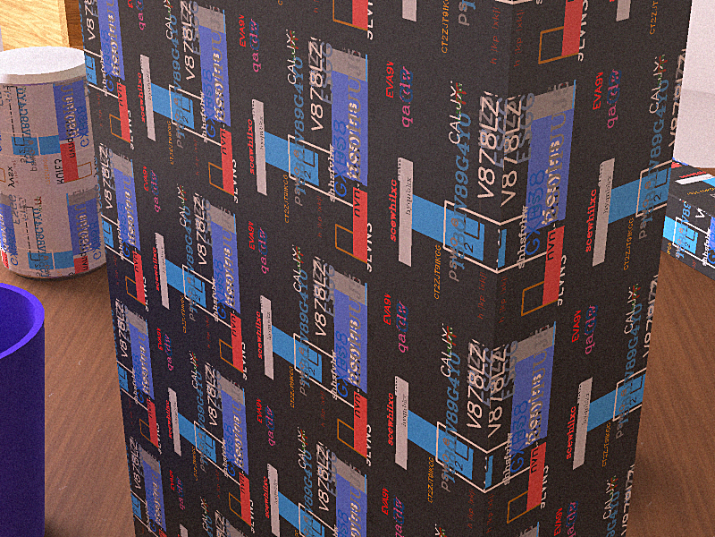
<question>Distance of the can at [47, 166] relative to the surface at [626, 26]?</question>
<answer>approx. 44.5 cm</answer>
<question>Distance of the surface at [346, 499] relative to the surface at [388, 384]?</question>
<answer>approx. 4.8 cm</answer>
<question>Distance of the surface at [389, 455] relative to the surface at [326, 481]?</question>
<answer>approx. 3.5 cm</answer>
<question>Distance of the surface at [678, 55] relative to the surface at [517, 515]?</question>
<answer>approx. 11.5 cm</answer>
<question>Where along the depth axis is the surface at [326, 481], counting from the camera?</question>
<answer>approx. 32.1 cm</answer>
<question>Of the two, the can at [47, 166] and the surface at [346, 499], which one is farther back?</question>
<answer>the can at [47, 166]</answer>
